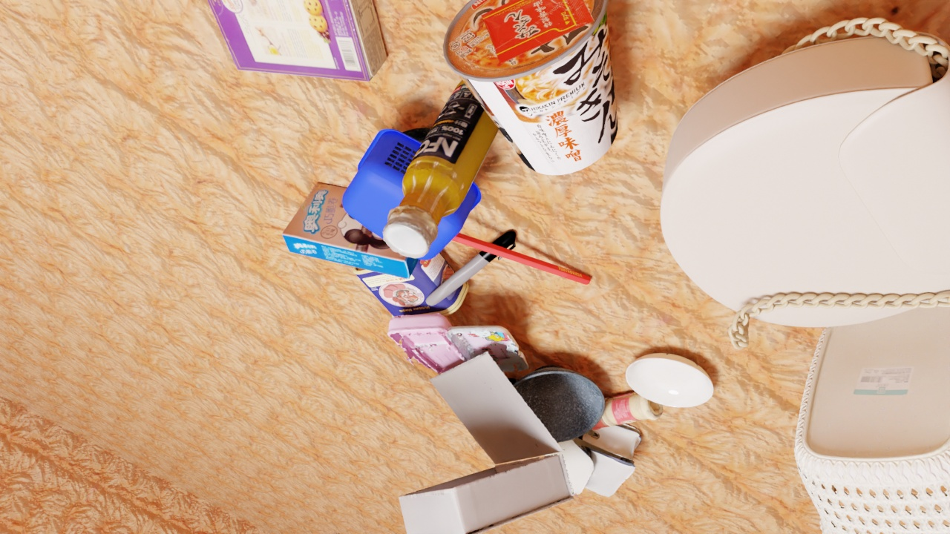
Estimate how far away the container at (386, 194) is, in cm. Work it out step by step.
Edges: (359, 162), (460, 230)
True span ≈ 11.5 cm
Apparent span = √((460 − 359)² + (230 − 162)²) = 122 px
Focal length ≈ 680 px
Distance from the camera = focal length × true span / apparent span = 680 × 11.5 / 122 = 64.1 cm
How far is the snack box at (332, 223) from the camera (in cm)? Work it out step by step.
Edges: (283, 230), (417, 261)
True span ≈ 15.5 cm
Apparent span = √((417 − 283)² + (261 − 230)²) = 138 px
Distance from the camera = focal length × true span / apparent span = 680 × 15.5 / 138 = 76.4 cm
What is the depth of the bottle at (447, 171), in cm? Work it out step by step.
Edges: (480, 104), (394, 252)
True span ≈ 14.4 cm
Apparent span = √((480 − 394)² + (252 − 104)²) = 171 px
Distance from the camera = focal length × true span / apparent span = 680 × 14.4 / 171 = 57.3 cm
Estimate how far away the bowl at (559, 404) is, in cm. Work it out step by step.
Edges: (539, 368), (588, 431)
True span ≈ 10.8 cm
Apparent span = √((588 − 539)² + (431 − 368)²) = 80 px
Distance from the camera = focal length × true span / apparent span = 680 × 10.8 / 80 = 91.8 cm
